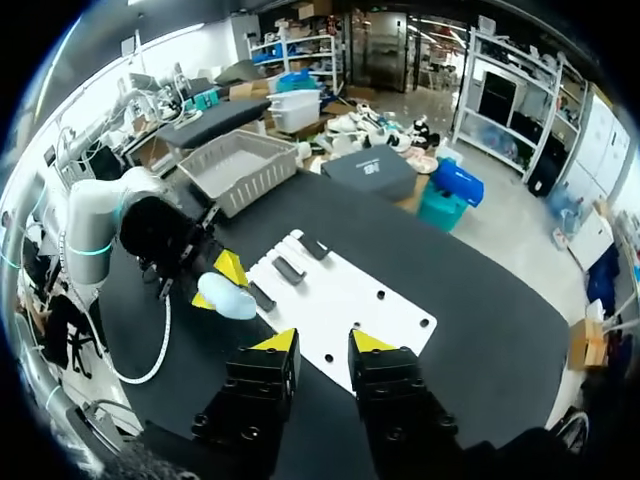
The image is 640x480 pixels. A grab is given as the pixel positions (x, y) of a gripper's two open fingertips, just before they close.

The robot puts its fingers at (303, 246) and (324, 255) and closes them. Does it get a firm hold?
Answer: No

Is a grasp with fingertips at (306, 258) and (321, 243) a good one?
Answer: Yes

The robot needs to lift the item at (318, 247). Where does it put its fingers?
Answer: [[306, 259], [321, 242]]

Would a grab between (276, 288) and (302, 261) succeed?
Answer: Yes

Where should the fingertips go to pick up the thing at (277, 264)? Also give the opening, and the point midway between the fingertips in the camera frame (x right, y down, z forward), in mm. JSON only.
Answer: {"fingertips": [[281, 285], [299, 267]], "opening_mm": 42, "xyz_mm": [-54, 40, 332]}

